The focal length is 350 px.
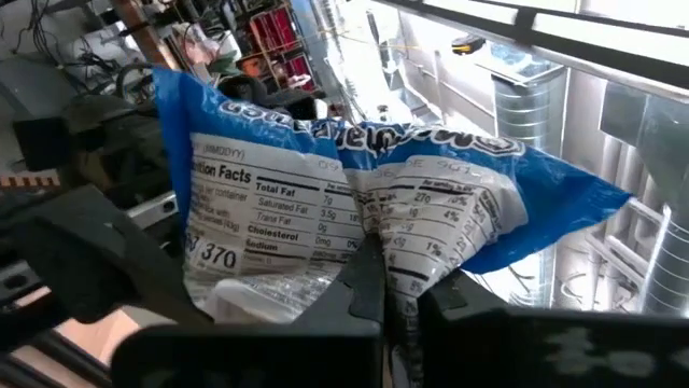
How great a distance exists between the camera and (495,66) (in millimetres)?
2700

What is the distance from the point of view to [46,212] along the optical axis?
122mm

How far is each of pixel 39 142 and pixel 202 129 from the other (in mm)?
189

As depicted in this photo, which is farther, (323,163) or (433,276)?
(323,163)

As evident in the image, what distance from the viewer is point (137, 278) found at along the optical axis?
12.1cm

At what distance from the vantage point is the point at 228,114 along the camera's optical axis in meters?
0.11

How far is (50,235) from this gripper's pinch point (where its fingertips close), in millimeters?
117

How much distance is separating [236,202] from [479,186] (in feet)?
0.23

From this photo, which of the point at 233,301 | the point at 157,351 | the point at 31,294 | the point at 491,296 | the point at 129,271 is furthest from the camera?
the point at 31,294

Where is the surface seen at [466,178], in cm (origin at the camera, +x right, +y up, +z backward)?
(3.4, 0.4, -9.4)

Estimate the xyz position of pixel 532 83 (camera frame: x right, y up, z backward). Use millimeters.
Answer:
(1366, 791, -2472)

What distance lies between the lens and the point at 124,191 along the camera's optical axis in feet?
0.55

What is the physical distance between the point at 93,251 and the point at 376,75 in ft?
15.17

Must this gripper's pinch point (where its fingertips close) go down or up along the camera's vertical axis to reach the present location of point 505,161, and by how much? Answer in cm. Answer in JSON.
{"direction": "up", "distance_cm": 2.8}

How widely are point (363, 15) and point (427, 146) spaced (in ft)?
15.21

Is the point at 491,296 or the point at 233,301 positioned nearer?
the point at 491,296

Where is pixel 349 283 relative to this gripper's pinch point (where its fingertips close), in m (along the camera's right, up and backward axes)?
(-0.009, 0.000, 0.038)

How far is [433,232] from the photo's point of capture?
8.5 centimetres

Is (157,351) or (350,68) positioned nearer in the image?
(157,351)

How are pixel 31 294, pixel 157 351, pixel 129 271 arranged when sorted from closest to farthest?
pixel 157 351, pixel 129 271, pixel 31 294

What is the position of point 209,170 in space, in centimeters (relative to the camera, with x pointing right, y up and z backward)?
(-4.1, 0.7, -10.7)

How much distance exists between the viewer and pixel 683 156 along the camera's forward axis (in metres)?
1.70

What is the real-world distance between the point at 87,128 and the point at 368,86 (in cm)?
455.7

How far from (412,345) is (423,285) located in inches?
0.52

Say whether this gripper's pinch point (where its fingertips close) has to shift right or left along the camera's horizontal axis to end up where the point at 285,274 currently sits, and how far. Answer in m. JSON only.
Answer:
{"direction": "left", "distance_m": 0.028}

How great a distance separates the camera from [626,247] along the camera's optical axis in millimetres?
2798

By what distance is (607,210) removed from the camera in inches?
3.62
